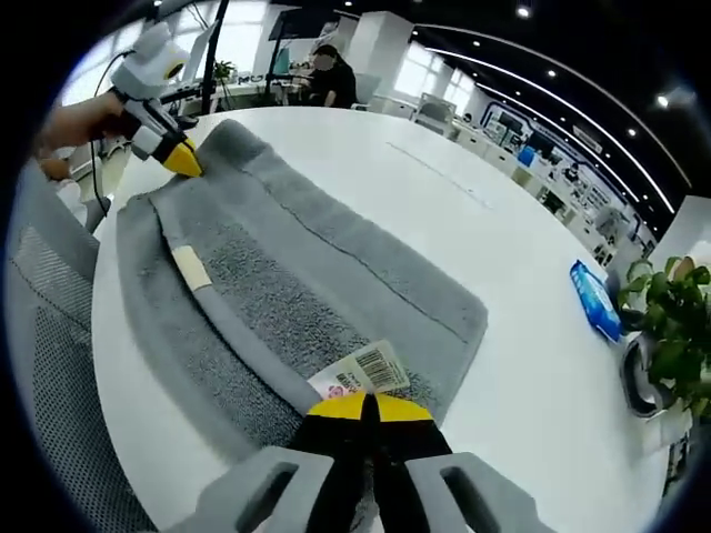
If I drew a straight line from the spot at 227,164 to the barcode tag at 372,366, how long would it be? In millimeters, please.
238 mm

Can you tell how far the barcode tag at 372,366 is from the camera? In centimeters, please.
11.8 cm

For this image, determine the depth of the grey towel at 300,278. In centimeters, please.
14.9 cm

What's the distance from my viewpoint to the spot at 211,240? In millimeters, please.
149 mm

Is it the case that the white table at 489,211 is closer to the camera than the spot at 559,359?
no

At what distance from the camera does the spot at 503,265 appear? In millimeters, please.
265 mm

